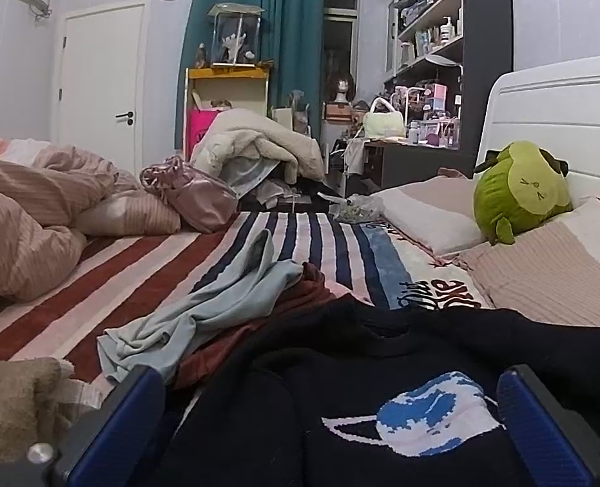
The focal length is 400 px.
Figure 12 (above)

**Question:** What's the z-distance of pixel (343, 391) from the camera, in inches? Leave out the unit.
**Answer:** 16.7

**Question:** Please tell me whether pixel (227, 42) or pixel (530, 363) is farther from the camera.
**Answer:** pixel (227, 42)

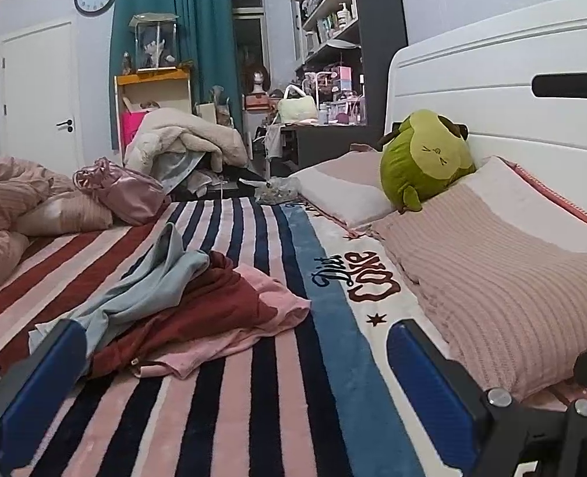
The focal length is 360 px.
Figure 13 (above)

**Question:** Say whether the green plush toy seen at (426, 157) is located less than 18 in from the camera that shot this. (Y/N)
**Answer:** N

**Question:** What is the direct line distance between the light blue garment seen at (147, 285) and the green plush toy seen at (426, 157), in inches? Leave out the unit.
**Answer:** 27.3

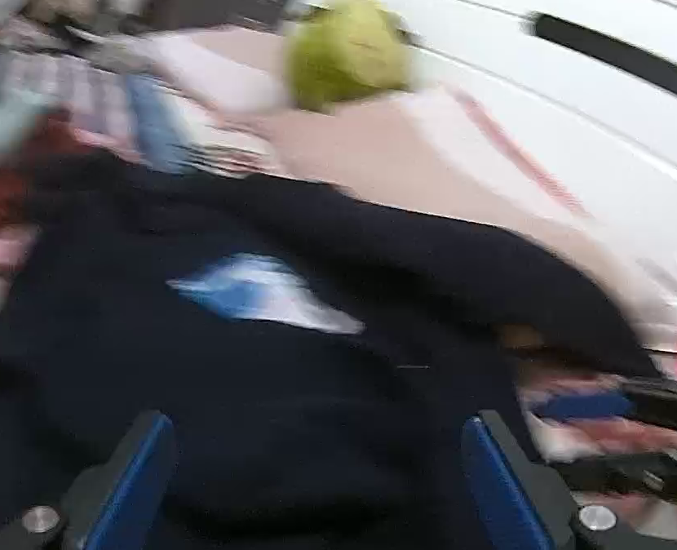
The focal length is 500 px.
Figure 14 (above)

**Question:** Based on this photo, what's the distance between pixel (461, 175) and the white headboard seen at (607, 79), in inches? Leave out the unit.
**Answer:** 13.7

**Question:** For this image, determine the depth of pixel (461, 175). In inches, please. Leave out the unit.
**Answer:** 28.7

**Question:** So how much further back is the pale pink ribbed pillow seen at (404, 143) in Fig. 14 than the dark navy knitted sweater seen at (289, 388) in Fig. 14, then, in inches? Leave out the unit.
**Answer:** 19.6

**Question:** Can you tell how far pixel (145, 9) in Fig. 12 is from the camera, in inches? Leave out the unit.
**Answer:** 110.9

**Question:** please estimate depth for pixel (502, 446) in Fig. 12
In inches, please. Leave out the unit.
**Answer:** 10.9

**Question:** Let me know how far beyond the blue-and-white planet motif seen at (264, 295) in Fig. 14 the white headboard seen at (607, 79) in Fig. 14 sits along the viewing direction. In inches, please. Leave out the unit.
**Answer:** 14.3

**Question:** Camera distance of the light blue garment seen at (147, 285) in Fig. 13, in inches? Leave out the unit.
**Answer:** 17.6

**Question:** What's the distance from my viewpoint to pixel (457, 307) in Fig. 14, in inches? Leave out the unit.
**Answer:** 16.3

